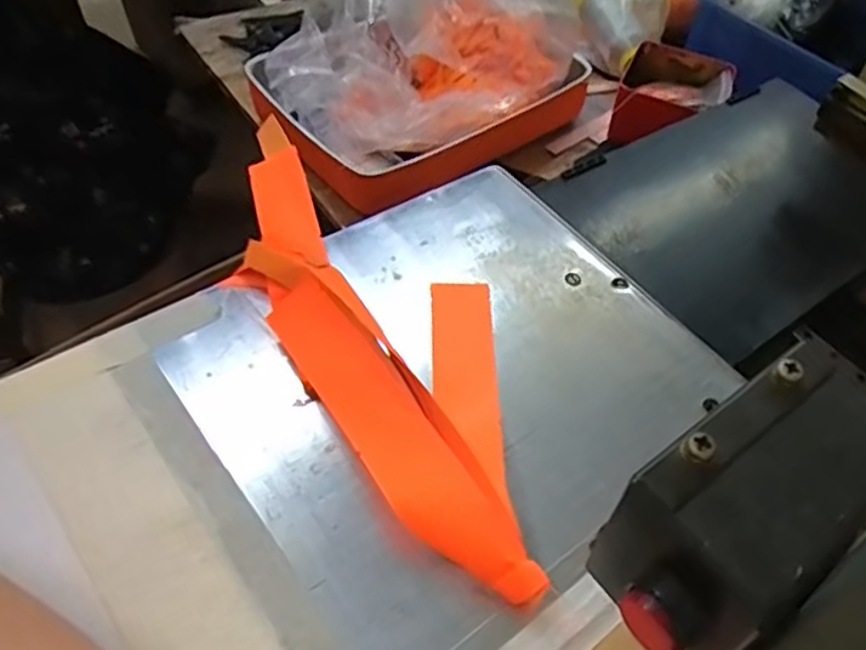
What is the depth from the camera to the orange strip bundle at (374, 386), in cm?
36.3
